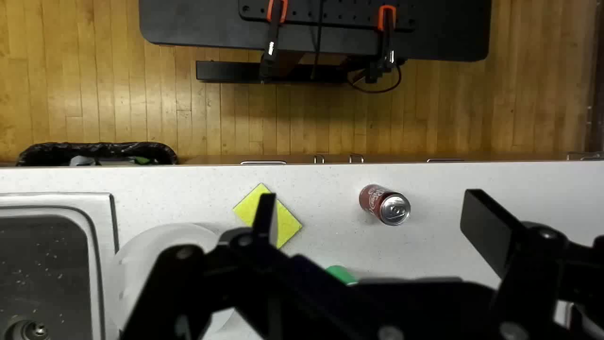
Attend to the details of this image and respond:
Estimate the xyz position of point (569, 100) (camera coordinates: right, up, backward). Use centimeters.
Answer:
(131.0, 34.1, -170.9)

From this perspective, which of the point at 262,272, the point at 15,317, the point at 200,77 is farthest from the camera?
the point at 200,77

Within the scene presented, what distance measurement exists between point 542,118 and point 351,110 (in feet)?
3.199

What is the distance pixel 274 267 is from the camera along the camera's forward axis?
95 millimetres

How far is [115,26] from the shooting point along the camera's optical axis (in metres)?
1.328

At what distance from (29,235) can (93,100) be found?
3.113 ft

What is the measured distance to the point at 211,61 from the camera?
4.415 ft

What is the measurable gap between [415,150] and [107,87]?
1.325 metres

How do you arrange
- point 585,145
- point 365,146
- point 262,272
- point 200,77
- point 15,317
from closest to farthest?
point 262,272 < point 15,317 < point 200,77 < point 365,146 < point 585,145

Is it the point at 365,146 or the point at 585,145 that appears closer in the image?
the point at 365,146

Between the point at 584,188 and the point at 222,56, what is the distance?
1.253 m

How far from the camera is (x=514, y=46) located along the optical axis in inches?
63.81

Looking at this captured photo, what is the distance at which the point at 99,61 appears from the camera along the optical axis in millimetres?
1335

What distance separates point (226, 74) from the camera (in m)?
1.354

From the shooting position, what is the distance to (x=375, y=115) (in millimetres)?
1543

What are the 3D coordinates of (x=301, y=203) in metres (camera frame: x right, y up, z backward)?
(-0.005, -0.063, -0.653)

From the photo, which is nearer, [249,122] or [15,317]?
[15,317]

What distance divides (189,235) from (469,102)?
4.823ft

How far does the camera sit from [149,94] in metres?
1.378

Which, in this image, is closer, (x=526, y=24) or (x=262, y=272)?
(x=262, y=272)

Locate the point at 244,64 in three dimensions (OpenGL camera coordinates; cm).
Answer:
(-23.2, 41.4, -136.3)

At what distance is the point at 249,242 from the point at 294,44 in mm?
545

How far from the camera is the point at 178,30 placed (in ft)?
1.871
